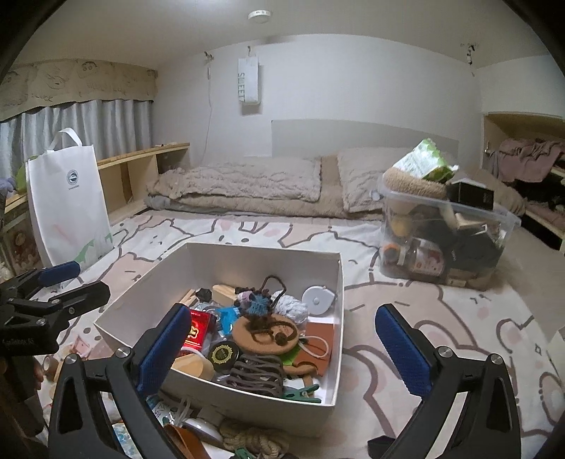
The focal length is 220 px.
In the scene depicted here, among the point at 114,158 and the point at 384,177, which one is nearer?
the point at 384,177

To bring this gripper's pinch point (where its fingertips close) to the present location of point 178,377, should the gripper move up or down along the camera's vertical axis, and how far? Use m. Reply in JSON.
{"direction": "down", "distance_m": 0.091}

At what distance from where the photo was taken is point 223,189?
2.836ft

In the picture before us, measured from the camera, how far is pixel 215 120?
113.3cm

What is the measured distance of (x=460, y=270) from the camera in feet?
1.27

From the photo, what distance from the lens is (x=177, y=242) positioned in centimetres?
64.7

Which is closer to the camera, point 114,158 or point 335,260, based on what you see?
point 335,260

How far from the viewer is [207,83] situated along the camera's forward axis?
1.02 metres

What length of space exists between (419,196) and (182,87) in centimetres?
148.2

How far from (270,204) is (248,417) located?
75.1 centimetres

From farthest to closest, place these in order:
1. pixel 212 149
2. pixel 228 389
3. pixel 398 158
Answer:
pixel 212 149 > pixel 398 158 > pixel 228 389

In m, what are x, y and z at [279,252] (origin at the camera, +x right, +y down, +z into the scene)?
(-0.010, 0.016, 0.376)

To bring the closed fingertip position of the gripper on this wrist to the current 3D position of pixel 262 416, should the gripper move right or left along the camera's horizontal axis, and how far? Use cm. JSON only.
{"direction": "left", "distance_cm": 2.3}

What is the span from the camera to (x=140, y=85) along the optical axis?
0.91m

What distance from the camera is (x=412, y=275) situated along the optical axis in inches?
17.37

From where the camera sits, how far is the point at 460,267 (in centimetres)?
38.2

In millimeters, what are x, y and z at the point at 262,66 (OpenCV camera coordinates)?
(-128, -1005, 938)

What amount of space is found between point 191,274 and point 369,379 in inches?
15.28

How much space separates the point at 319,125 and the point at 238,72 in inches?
21.39

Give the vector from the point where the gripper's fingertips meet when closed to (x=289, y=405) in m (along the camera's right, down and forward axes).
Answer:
(0.003, 0.091, 0.006)

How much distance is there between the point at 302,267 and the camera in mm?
377

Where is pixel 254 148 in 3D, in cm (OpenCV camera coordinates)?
(-18.1, -55.2, 119.0)

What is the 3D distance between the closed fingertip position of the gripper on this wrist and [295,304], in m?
0.23

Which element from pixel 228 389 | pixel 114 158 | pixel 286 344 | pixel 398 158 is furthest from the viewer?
pixel 398 158

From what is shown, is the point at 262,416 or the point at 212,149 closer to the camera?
the point at 262,416

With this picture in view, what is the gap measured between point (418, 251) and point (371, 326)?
20.9 cm

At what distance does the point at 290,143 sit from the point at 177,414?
1.24m
